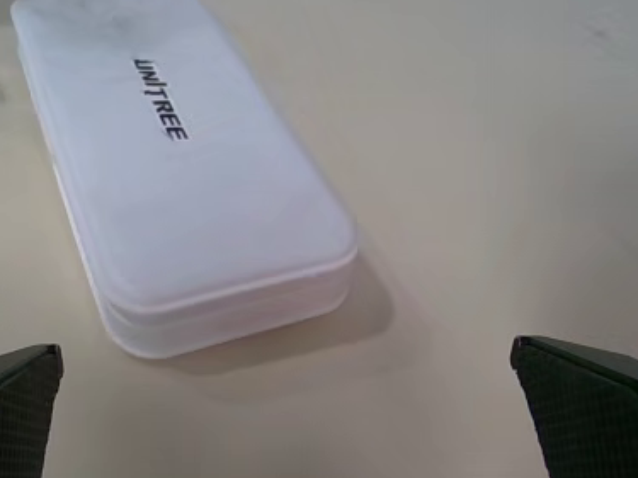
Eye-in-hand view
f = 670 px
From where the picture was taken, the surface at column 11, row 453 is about 74mm away.
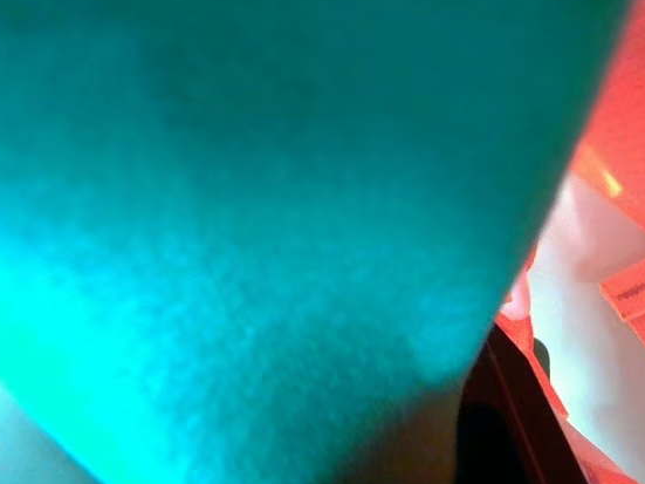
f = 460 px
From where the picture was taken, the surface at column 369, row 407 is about 57mm away.
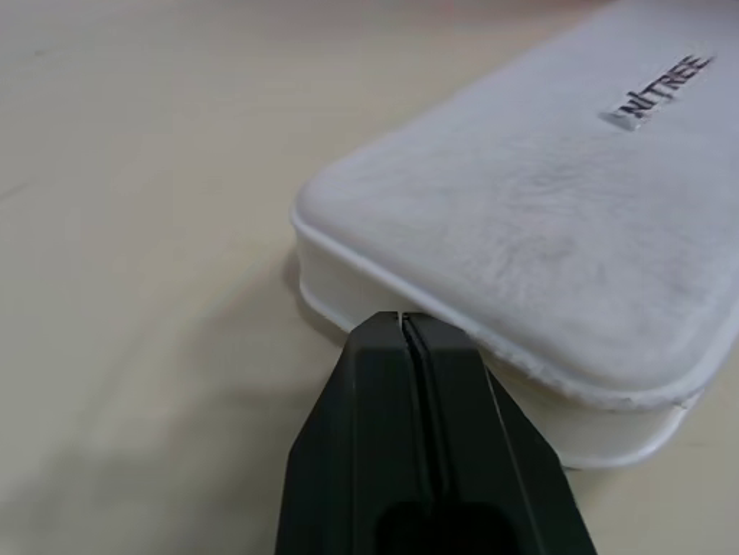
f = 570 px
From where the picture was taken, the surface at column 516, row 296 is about 96mm away.
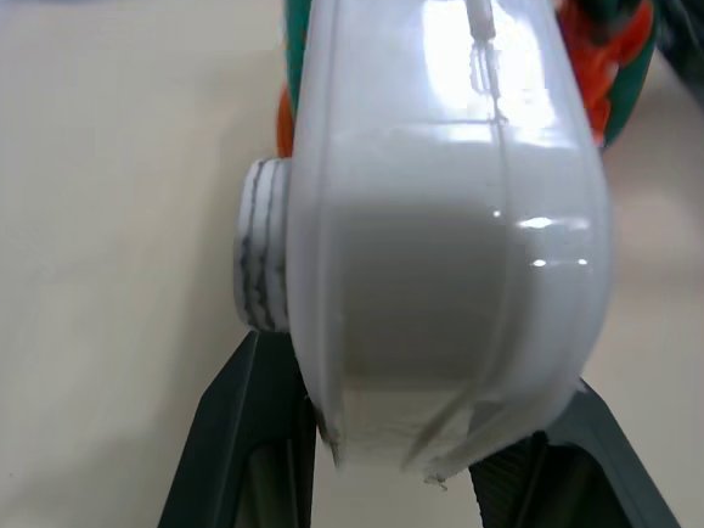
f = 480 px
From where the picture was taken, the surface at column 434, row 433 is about 65mm away.
